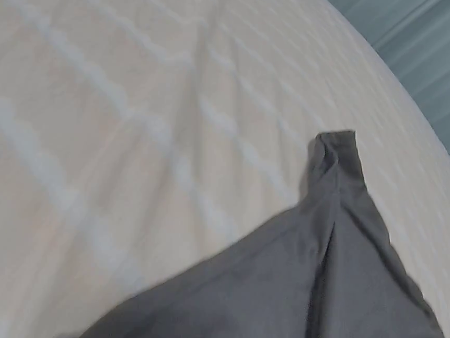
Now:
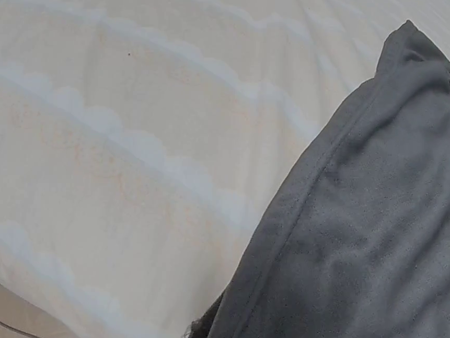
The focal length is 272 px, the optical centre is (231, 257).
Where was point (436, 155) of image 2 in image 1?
[278, 296]
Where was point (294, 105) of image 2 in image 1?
[107, 227]
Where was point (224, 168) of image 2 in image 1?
out of view
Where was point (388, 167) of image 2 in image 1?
[194, 314]
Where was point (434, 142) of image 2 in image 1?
[283, 280]
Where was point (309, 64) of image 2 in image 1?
[155, 173]
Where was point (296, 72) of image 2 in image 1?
[132, 183]
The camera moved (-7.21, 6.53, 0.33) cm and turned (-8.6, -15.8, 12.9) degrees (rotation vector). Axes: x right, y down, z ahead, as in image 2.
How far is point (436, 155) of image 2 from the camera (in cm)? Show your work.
Match in image 1: (278, 296)
Lens distortion: too large to triangulate
Depth by eye: about 17.0 cm
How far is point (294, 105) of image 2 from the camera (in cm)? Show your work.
Match in image 1: (107, 227)
Lens distortion: too large to triangulate
Depth by eye: about 15.2 cm
